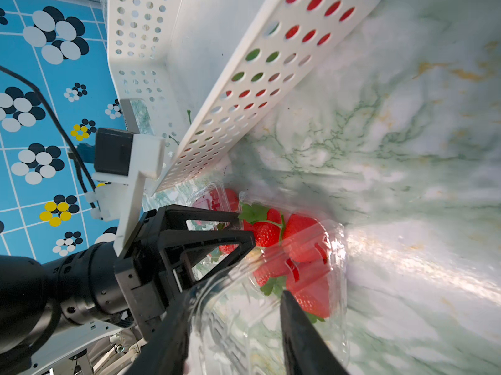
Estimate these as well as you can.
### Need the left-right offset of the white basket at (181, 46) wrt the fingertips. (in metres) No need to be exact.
left by 0.06

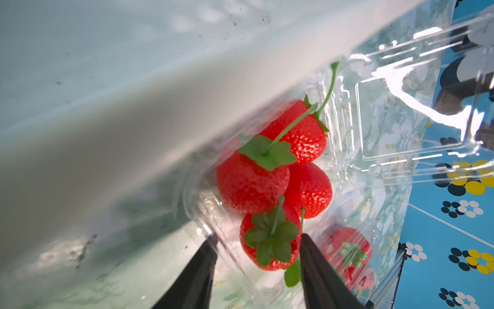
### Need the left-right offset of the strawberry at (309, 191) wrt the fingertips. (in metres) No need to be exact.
right by 0.04

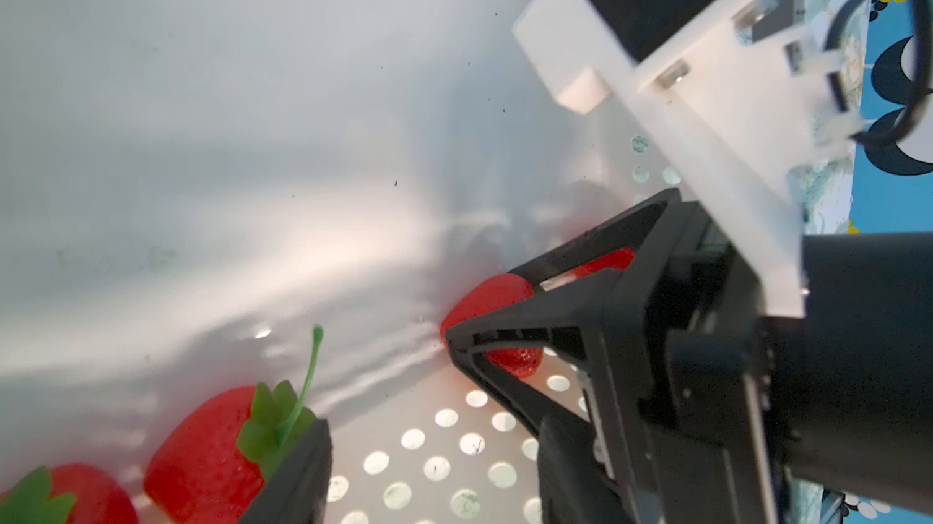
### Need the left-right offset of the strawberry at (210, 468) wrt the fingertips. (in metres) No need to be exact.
left by 0.06

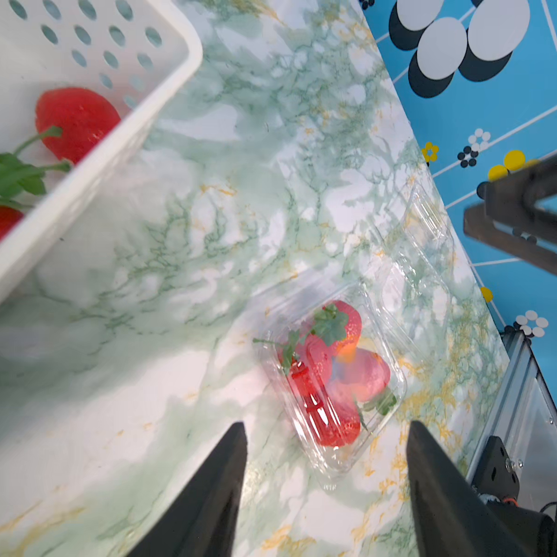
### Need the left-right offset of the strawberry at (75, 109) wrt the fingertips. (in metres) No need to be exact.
left by 0.12

